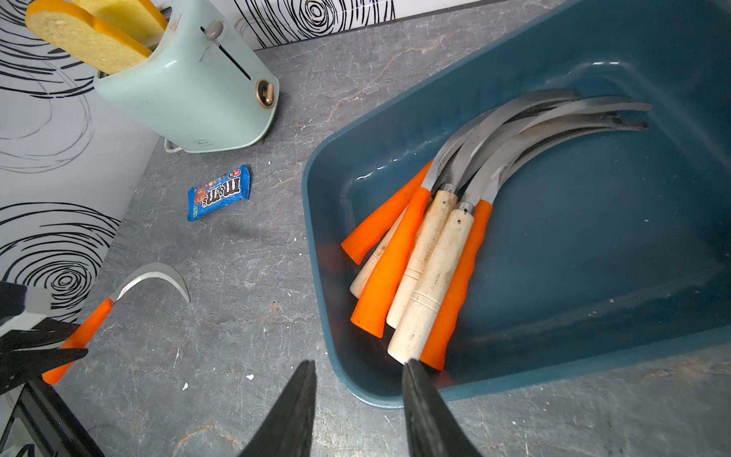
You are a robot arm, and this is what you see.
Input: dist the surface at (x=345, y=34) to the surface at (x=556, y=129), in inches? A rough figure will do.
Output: About 14 inches
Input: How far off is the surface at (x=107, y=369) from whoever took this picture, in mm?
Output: About 434 millimeters
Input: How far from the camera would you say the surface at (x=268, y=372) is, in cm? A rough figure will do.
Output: About 31 centimeters
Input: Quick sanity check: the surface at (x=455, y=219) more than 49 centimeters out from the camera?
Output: No
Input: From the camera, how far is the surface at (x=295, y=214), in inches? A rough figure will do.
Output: About 14 inches
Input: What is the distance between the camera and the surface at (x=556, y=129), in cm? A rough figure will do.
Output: About 24 centimeters
